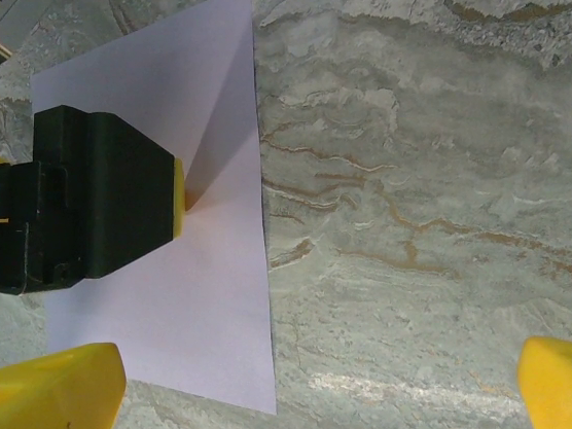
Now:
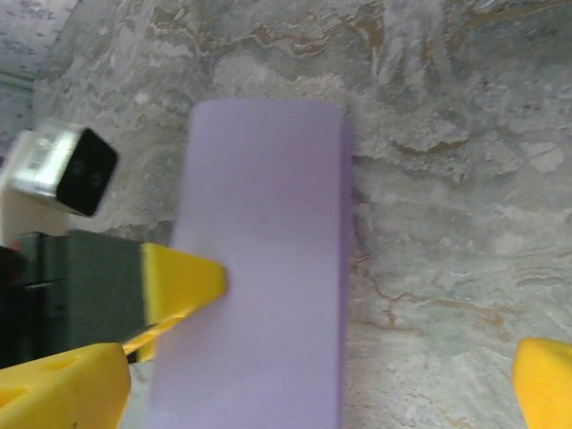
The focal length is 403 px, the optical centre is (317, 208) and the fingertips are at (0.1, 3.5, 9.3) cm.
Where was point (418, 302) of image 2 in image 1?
[455, 234]
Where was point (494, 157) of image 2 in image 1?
out of view
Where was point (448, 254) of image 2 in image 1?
[513, 171]
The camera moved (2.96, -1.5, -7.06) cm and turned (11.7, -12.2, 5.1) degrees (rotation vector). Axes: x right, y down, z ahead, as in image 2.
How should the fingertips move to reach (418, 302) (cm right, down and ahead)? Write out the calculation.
In image 1: (455, 234)
Lens distortion: small
Corrected for the turn = (455, 234) rotated by (-11.7, 12.2, -5.1) degrees = (573, 308)
Parallax in x = 573 − 418 = 155 px
Pixels from centre = 573 − 317 = 256 px
Depth = (focal length × move right − pixels from centre × move ahead) / parallax = (403 × 2.96 − 256 × (-7.06)) / 155 = (1192.88 − (-1807.36)) / 155 = 3000.24 / 155 = 19.4 cm
Right of the camera = (x − centre x) × depth / focal length = (418 − 317) × 19.4 / 403 = 4.9 cm
Down from the camera = (y − centre y) × depth / focal length = (302 − 208) × 19.4 / 403 = 4.5 cm
From the fingertips = (right, down, depth) − fingertips = (4.9, 4.5, 19.4) − (0.1, 3.5, 9.3) = (4.8, 1.0, 10.1) cm
Between the fingers? no
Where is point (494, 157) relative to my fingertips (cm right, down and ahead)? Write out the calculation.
In image 1: out of view, so can't triangulate
Estimated depth ≈ 17.4 cm
Right of the camera = (x − centre x) × depth / focal length = (494 − 317) × 17.4 / 403 = 7.6 cm
Down from the camera = (y − centre y) × depth / focal length = (157 − 208) × 17.4 / 403 = -2.2 cm
From the fingertips = (right, down, depth) − fingertips = (7.6, -2.2, 17.4) − (0.1, 3.5, 9.3) = (7.5, -5.7, 8.1) cm
Between the fingers? no
